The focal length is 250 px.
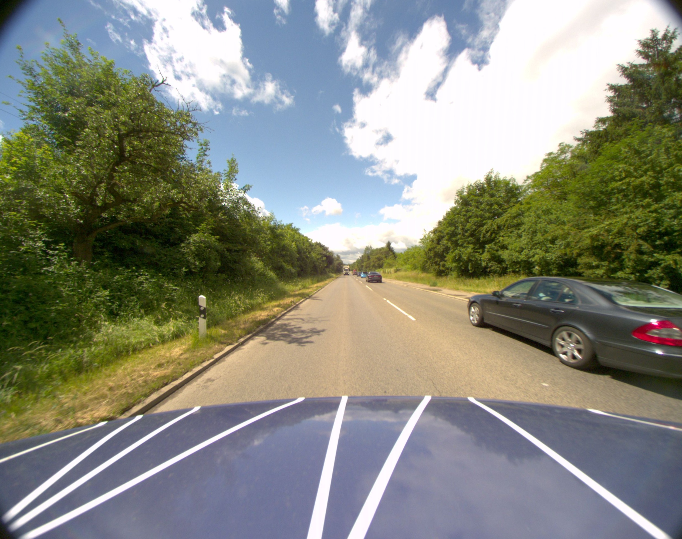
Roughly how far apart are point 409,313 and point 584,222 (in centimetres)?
1106

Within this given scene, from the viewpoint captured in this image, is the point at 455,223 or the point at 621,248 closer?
the point at 621,248

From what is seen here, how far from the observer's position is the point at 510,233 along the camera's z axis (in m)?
19.8

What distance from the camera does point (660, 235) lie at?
9096 mm

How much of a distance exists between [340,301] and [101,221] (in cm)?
987

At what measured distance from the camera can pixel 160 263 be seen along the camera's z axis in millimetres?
10297

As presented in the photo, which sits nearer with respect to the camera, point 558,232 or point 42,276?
point 42,276

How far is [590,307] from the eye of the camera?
146 inches

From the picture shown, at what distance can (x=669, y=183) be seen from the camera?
30.2ft

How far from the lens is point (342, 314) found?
936 cm

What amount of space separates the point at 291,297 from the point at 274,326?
772cm

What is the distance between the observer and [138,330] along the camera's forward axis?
636 centimetres

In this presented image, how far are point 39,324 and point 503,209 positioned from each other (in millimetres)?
26890

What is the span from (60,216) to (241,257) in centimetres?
814

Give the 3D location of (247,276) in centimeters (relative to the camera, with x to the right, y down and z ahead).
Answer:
(-648, 51, 1725)

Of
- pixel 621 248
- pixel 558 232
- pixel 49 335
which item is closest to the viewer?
pixel 49 335

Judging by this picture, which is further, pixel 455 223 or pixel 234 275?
pixel 455 223

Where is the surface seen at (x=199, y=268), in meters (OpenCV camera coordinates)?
(-5.86, -0.04, 10.33)

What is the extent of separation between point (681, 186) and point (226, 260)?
63.9 ft

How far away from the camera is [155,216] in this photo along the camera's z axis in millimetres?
9077

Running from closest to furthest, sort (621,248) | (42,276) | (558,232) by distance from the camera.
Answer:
(42,276)
(621,248)
(558,232)

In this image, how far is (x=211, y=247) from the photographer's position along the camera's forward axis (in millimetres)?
12240

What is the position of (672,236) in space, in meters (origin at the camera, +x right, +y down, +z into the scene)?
(12.49, -1.22, 9.03)
